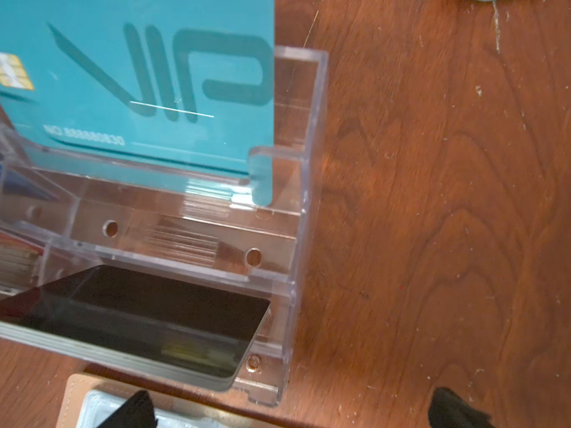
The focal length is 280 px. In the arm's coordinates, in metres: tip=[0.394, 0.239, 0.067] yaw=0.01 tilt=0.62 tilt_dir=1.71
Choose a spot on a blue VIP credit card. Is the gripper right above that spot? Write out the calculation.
Blue VIP credit card: pixel (139, 80)
Spot straight below the gripper: (298, 362)
Offset right in the picture ~ -0.034 m
Offset up in the picture ~ 0.085 m
Picture right, in the arm's axes = (cos(yaw), sin(yaw)) = (cos(0.01), sin(0.01)) = (1.000, 0.010)
Picture up, in the arm's axes = (-sin(yaw), cos(yaw)) = (-0.010, 1.000)
Move = offset right * picture right + offset up * picture up = -0.034 * (1.000, 0.010) + 0.085 * (-0.010, 1.000) = (-0.035, 0.085) m
Target = tip + move = (0.394, 0.239) + (-0.035, 0.085) = (0.359, 0.324) m
Length of the move = sqrt((-0.035)**2 + 0.085**2) = 0.092 m
Lined up (within 0.02 m)? 0.092 >= 0.02, so no
